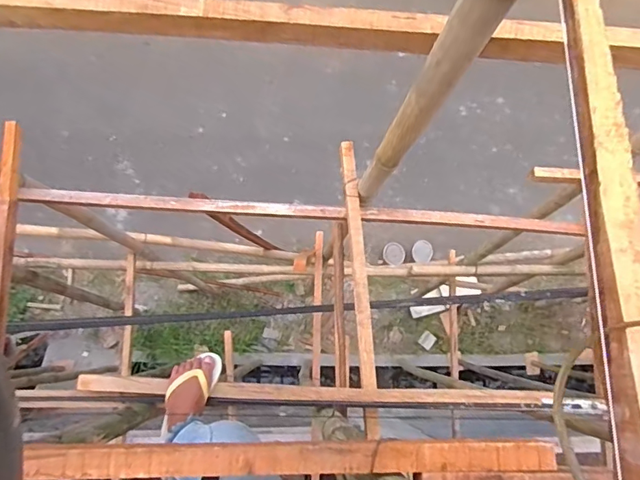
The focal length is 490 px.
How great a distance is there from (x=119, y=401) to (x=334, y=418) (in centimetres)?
65.0

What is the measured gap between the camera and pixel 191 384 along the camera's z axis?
134.3 cm

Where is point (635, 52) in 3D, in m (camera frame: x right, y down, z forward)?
(0.530, -0.316, 0.825)

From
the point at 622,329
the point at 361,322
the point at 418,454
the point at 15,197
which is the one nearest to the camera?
the point at 622,329

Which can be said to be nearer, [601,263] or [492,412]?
[601,263]

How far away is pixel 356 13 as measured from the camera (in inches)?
31.19

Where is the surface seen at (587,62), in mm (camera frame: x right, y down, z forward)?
(251, -167, 462)

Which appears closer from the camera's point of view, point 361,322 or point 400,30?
point 400,30

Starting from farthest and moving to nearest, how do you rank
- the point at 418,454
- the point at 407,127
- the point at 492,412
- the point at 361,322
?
1. the point at 361,322
2. the point at 492,412
3. the point at 407,127
4. the point at 418,454

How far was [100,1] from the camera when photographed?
2.647 ft

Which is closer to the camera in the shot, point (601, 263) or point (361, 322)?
point (601, 263)

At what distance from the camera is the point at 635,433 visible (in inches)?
15.33

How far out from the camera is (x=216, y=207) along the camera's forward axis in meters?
1.799

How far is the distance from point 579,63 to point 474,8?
19.8cm

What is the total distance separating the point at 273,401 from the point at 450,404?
0.488m

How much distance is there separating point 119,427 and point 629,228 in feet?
3.712

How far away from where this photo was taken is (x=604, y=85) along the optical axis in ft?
1.503

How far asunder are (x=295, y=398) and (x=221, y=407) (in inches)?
8.16

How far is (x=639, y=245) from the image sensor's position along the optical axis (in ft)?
1.367

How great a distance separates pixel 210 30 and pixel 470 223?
1.309 metres

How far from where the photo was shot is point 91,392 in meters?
1.384

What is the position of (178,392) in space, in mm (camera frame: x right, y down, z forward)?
(-386, 417, 1339)

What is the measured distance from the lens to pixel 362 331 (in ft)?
5.094
